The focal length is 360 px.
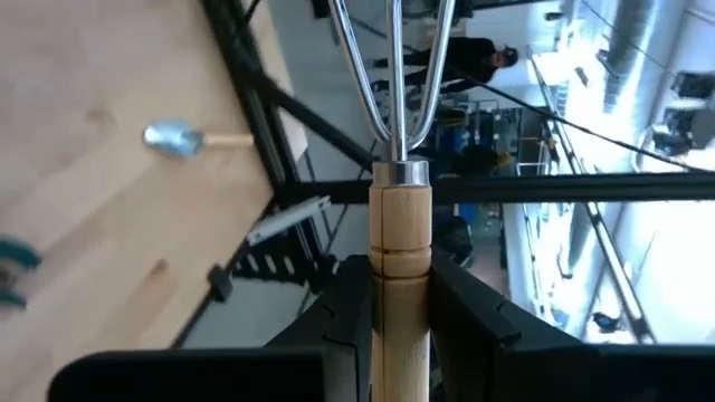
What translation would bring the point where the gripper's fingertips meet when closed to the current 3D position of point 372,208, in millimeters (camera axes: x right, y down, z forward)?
(-7, -18, -11)

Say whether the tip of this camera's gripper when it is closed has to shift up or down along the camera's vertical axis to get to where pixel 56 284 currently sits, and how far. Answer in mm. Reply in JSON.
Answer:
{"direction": "down", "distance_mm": 50}

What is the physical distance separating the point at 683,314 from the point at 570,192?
3.42m

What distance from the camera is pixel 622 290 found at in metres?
3.38

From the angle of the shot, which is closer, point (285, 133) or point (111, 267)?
point (111, 267)

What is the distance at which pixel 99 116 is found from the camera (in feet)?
1.14

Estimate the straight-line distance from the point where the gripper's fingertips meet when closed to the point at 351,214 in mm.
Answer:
3932

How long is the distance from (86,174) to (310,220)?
0.47 m

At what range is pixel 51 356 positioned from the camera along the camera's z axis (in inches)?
12.04

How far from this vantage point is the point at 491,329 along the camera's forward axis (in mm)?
62

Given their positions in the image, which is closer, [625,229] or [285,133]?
[285,133]

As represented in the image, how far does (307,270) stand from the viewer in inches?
30.86

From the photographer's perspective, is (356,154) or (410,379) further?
(356,154)

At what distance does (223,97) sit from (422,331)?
51.6 cm

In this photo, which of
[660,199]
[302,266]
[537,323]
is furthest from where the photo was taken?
[302,266]

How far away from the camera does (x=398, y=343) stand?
0.312 ft

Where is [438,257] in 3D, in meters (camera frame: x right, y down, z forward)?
(0.022, 0.015, 0.101)

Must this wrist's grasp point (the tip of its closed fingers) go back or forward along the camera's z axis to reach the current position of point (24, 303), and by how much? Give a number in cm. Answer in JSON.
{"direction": "forward", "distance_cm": 16.6}

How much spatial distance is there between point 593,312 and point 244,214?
445.4cm

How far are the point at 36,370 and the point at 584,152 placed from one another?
4.67 m

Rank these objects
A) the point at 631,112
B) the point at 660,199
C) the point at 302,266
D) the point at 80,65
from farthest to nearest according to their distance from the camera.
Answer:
the point at 631,112, the point at 302,266, the point at 660,199, the point at 80,65

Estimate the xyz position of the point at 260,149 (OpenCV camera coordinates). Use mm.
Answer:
(-168, -94, 610)

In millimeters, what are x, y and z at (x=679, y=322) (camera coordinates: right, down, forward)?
(2608, 958, 2923)

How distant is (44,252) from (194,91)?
257 mm

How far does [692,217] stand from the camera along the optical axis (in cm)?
286.9

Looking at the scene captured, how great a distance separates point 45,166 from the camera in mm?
301

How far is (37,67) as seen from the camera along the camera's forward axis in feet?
0.97
